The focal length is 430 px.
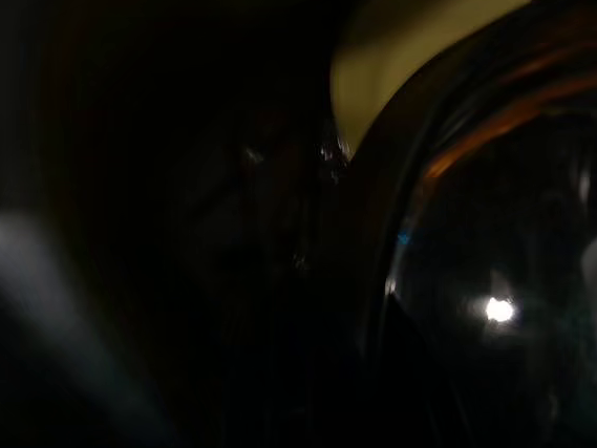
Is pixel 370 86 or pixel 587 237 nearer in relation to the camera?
pixel 587 237

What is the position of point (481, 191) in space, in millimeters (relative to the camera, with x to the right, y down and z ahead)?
(64, -12, 151)

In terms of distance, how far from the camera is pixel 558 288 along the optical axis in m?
0.16

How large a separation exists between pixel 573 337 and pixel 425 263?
0.212 ft

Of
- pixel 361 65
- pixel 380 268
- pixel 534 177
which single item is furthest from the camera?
pixel 361 65

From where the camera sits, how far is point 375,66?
26.5 cm

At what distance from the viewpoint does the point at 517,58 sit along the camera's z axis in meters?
0.10

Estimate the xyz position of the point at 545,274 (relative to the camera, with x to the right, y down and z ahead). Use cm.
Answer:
(9.1, 1.9, 15.9)

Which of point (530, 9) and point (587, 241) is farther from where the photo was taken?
point (587, 241)

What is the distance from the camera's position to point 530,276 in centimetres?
15.7

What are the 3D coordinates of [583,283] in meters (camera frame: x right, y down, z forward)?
(0.107, 0.022, 0.161)

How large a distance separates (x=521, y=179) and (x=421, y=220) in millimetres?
47

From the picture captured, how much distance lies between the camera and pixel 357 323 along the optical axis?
0.254ft

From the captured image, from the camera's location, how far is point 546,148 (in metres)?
0.15

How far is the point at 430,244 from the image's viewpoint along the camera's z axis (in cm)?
14.2

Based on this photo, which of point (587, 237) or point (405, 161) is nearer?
point (405, 161)

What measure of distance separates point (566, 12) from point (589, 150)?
75 mm

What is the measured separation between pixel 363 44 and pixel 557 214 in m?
0.16

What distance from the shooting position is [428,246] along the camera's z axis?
14.1 centimetres

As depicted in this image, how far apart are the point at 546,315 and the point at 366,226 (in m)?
0.11

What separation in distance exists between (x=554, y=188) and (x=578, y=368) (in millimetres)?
64

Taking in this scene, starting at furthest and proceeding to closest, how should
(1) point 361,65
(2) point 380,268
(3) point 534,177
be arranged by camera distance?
(1) point 361,65
(3) point 534,177
(2) point 380,268

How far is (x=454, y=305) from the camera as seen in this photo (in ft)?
0.48
